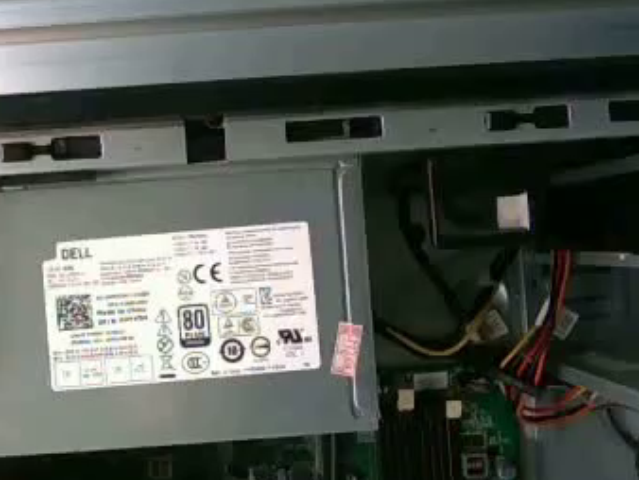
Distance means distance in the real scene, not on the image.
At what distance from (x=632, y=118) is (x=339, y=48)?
0.619 ft

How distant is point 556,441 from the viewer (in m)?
0.39

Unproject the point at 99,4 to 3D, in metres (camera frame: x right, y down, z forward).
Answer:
(-0.112, -0.120, 0.366)

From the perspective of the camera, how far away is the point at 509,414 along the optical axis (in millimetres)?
370

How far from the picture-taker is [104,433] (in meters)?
0.21

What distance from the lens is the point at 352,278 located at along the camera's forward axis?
0.22 metres

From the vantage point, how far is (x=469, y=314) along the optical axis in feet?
1.22

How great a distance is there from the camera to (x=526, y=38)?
0.39 m

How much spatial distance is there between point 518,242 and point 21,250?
0.15m

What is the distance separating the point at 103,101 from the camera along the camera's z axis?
19.9 cm

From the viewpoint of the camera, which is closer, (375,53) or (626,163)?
(626,163)

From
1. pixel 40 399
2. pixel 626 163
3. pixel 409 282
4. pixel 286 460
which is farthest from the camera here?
pixel 409 282

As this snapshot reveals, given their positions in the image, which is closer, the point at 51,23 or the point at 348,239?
the point at 348,239

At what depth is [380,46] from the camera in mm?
384

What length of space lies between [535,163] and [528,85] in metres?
0.02

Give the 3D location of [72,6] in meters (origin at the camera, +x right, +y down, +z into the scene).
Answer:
(-0.125, -0.119, 0.364)

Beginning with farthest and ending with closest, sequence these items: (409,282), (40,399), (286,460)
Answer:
1. (409,282)
2. (286,460)
3. (40,399)

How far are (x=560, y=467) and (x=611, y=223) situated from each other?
5.68 inches

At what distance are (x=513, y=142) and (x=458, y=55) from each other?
0.610 feet

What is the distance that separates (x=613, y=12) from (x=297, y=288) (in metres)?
0.27

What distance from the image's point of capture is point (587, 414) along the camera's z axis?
1.269 ft

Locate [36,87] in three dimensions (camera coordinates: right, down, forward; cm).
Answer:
(-14.2, -7.7, 36.1)

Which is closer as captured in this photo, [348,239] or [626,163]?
[348,239]
